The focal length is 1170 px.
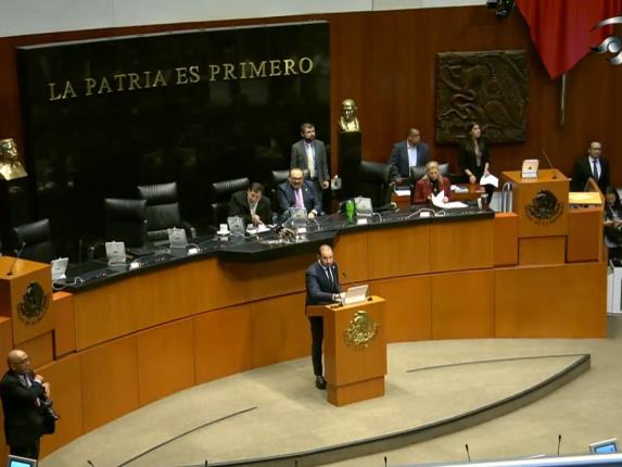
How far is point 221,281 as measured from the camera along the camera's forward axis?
34.5 ft

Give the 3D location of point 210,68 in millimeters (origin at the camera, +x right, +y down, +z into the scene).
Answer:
(-1109, -1807, 12813)

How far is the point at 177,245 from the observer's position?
10.5 metres

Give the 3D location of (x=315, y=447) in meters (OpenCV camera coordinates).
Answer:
(0.03, 1.68, 9.14)

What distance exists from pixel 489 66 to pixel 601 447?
10.5m

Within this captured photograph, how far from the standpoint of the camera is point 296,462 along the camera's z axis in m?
8.92

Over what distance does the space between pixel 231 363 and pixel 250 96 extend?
12.1ft

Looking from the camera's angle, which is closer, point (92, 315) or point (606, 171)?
point (92, 315)

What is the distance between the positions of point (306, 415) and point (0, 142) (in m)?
3.90

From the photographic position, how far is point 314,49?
13455 mm

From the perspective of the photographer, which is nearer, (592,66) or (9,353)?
(9,353)

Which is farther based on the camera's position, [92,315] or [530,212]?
[530,212]

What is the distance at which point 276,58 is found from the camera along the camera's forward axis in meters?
13.2

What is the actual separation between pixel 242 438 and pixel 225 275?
1746 mm

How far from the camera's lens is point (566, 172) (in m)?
15.6

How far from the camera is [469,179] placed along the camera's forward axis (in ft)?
46.5

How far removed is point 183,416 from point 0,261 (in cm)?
210

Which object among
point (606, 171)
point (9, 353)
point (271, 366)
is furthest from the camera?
point (606, 171)

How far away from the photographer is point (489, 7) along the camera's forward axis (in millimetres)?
14892

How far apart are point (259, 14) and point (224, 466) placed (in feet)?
22.7

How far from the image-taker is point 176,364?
1029 cm

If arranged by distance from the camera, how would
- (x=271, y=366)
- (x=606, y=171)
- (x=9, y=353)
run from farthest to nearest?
1. (x=606, y=171)
2. (x=271, y=366)
3. (x=9, y=353)

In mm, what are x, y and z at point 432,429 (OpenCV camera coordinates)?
(986, 1590, 9524)
